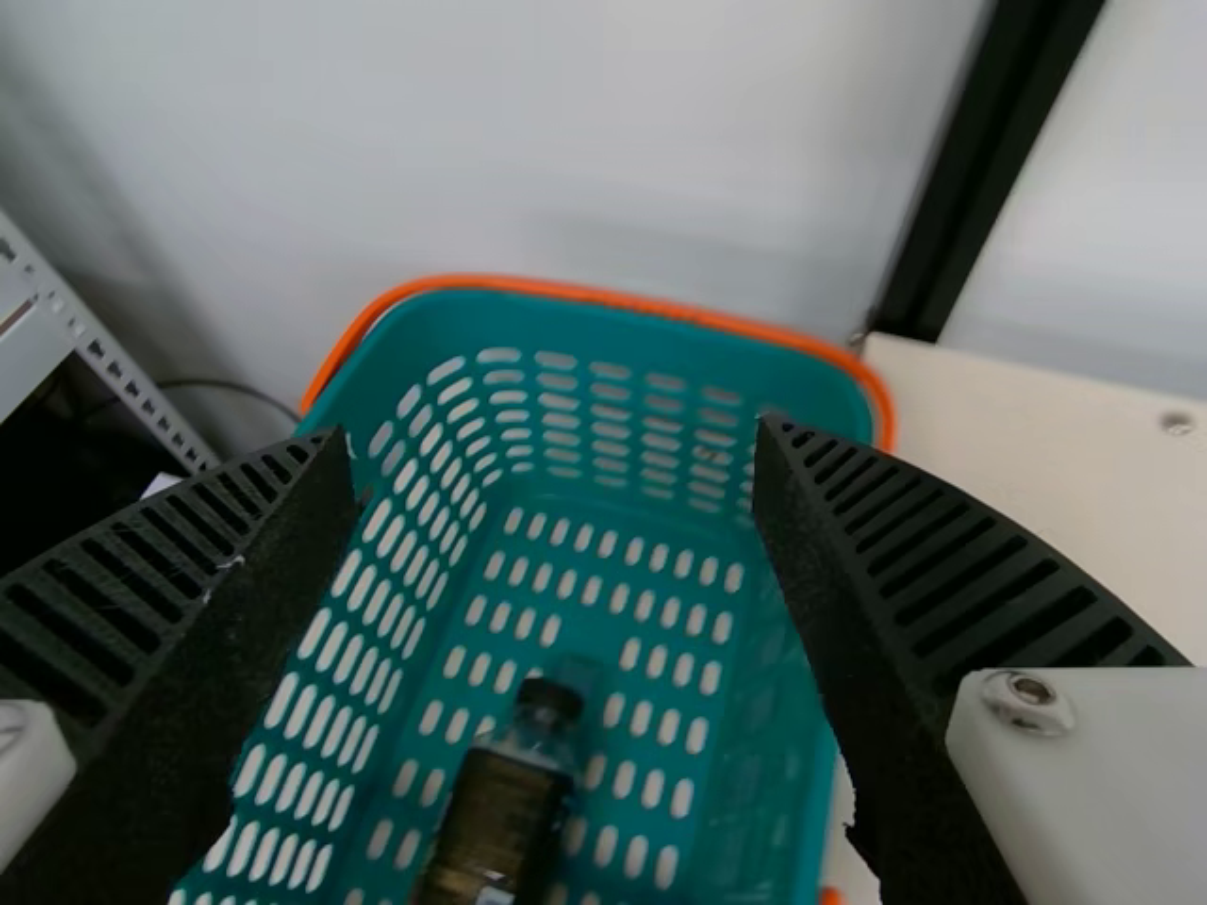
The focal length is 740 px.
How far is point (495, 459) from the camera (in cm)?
53.3
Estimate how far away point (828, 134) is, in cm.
40.1
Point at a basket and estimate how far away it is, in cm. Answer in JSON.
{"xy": [566, 296], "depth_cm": 43.0}
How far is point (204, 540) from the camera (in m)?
0.097
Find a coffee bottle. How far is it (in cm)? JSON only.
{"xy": [495, 819], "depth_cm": 36.9}
